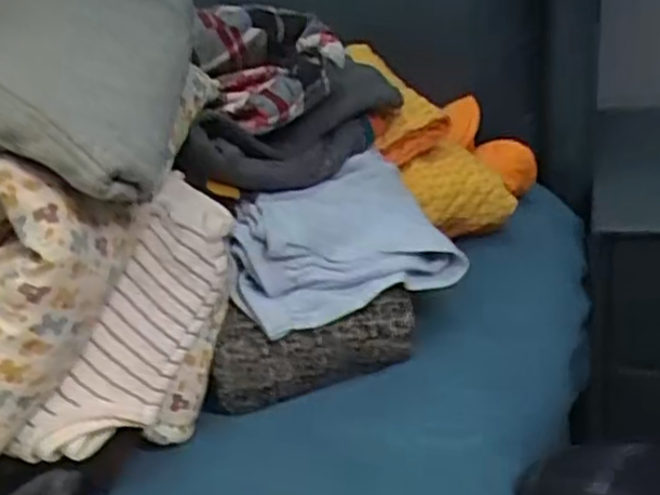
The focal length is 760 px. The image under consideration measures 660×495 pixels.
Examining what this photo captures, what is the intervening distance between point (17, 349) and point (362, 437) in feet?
0.716

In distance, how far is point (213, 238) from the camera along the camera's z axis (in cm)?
51.8

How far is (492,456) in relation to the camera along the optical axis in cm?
46.9

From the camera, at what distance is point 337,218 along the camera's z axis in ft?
1.910

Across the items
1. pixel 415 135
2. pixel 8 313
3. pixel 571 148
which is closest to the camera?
pixel 8 313

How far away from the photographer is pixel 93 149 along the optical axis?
39.3 cm

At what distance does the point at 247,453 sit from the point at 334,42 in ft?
1.138

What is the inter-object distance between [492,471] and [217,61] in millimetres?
378

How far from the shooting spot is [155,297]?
0.495 meters

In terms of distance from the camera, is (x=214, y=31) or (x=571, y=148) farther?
(x=571, y=148)

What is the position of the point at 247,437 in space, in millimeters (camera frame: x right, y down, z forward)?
(-56, 130, 518)

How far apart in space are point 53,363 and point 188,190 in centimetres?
15.8

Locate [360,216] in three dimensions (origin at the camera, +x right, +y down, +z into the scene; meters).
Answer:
(0.024, -0.024, 0.593)

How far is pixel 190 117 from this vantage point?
54.5 cm

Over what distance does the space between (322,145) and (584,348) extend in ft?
1.116

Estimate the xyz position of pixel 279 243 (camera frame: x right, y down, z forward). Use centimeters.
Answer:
(-3.6, -0.3, 54.5)

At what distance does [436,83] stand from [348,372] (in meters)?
0.522

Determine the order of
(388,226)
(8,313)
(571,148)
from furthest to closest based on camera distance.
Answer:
1. (571,148)
2. (388,226)
3. (8,313)

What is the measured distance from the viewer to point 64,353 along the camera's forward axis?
1.418 ft

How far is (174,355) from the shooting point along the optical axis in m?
0.496

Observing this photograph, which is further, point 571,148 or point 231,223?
point 571,148

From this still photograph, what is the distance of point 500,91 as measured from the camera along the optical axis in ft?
3.312

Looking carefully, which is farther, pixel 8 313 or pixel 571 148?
pixel 571 148
